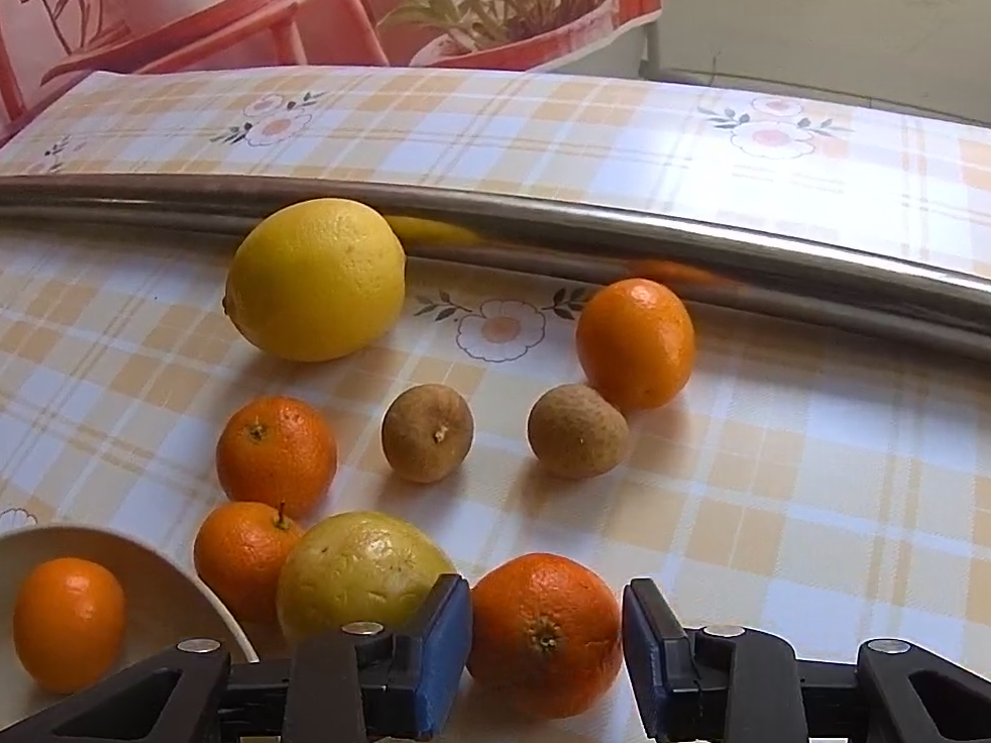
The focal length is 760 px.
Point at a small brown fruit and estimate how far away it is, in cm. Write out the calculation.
Position in the image: (428, 428)
Edges: (426, 385), (426, 483)
Size in the image = 483 - 385 = 98 px
True size ~ 2.8 cm
Depth = focal length * true size / size in the image = 760 * 2.8 / 98 = 21.7 cm
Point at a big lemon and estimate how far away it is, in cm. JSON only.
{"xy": [316, 282], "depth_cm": 23.1}
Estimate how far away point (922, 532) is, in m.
0.195
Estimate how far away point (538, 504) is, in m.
0.219
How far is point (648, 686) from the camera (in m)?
0.103
